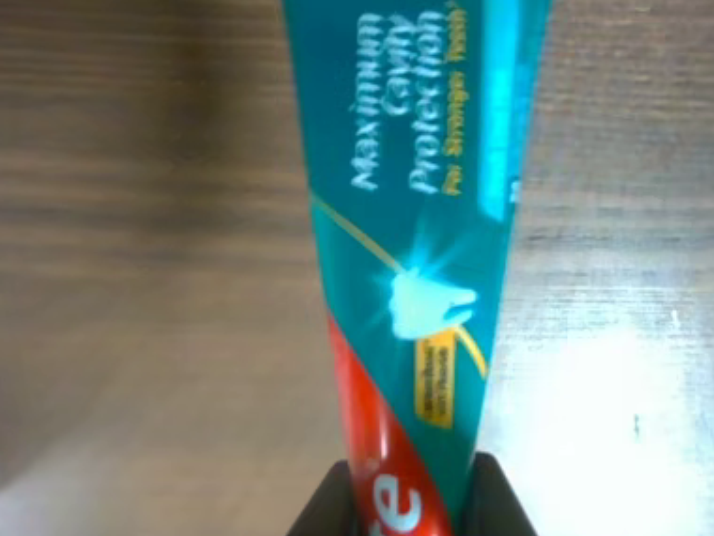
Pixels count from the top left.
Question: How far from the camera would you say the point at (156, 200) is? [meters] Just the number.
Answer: 0.164

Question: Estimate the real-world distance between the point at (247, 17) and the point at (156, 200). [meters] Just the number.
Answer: 0.053

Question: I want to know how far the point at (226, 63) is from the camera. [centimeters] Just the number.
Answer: 15.0

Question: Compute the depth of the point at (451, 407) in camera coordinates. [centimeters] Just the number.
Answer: 6.5

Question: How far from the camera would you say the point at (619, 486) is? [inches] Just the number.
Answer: 8.0

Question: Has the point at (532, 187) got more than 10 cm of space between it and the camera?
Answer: yes

